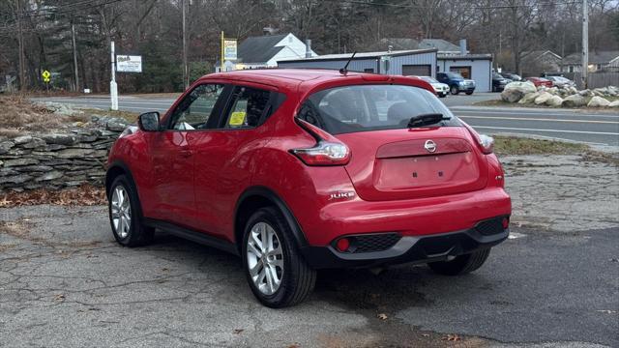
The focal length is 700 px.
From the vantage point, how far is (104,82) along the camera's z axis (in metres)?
72.6

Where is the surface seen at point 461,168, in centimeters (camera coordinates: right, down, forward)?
(109, -4, 500)

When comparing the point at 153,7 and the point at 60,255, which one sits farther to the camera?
the point at 153,7

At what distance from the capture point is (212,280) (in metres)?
5.71

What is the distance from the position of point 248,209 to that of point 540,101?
32234 mm

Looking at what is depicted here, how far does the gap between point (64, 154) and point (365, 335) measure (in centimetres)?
654

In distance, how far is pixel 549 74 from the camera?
77.3 meters

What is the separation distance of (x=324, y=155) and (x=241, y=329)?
4.15 feet

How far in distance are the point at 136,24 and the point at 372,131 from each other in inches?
2669

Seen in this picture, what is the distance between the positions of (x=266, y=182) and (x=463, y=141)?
1.46 metres

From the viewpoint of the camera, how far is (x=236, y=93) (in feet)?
18.6

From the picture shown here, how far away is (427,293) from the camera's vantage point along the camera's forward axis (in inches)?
213

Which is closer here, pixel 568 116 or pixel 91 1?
pixel 568 116

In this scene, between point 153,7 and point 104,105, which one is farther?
point 153,7

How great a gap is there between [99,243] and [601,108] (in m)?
29.0

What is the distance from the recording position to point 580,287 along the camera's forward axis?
18.2 feet

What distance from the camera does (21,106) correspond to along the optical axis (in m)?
12.4

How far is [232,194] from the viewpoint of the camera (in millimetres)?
5258

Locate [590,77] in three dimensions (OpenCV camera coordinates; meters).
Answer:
(18.28, -6.26, 45.59)

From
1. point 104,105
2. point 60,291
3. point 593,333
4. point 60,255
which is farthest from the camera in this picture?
point 104,105

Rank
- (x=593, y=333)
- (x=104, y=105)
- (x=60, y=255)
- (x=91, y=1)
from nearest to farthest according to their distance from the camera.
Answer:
(x=593, y=333)
(x=60, y=255)
(x=104, y=105)
(x=91, y=1)

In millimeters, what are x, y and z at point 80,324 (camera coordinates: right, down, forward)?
(-1521, 1000, 4660)

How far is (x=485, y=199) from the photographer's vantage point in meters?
5.01
